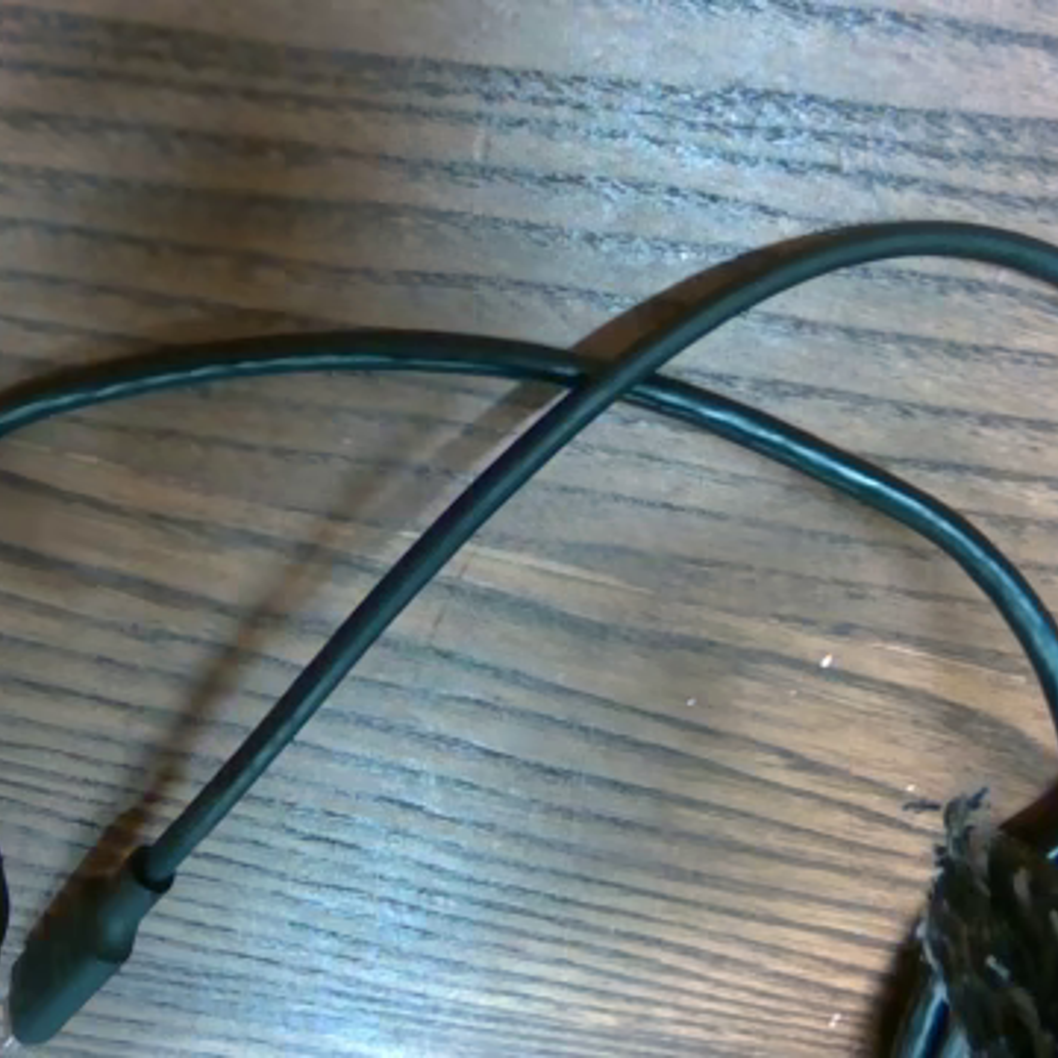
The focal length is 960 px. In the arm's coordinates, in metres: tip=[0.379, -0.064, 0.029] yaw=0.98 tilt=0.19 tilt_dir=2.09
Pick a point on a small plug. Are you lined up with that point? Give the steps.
Small plug: pixel (77, 950)
Spot straight below the gripper: (448, 707)
Offset right in the image ≈ -0.048 m
Offset up in the image ≈ -0.027 m
Image right, in the arm's axes = (cos(yaw), sin(yaw)) = (cos(0.98), sin(0.98)) = (0.557, 0.830)
Image up, in the arm's axes = (-sin(yaw), cos(yaw)) = (-0.830, 0.557)
Move = offset right · image right + offset up · image up = -0.048 · (0.557, 0.830) + (-0.027) · (-0.830, 0.557) = (-0.004, -0.055) m
New position = tip + move = (0.379, -0.064) + (-0.004, -0.055) = (0.375, -0.119) m
Length of the move = √((-0.004)² + (-0.055)²) = 0.055 m
Lined up (within 0.02 m)? 0.055 ≥ 0.02, so no
